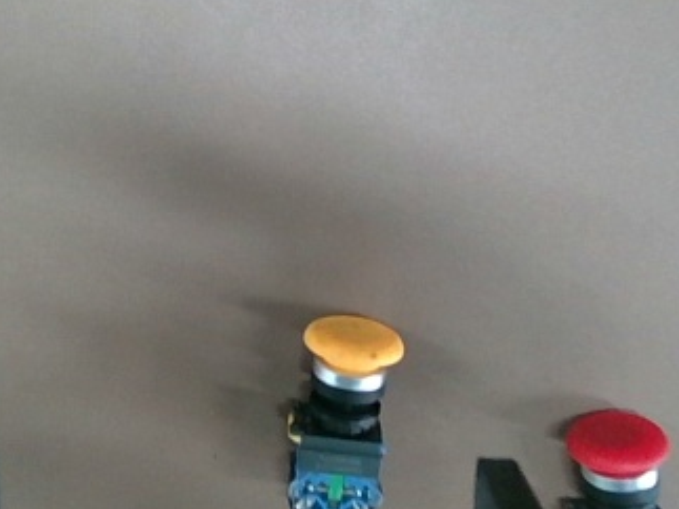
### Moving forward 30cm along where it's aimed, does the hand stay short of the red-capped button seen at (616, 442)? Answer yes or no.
No.

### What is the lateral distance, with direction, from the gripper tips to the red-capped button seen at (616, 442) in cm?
right by 13.9

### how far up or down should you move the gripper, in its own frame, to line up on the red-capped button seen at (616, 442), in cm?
down by 6.2

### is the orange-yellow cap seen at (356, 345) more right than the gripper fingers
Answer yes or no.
Yes.

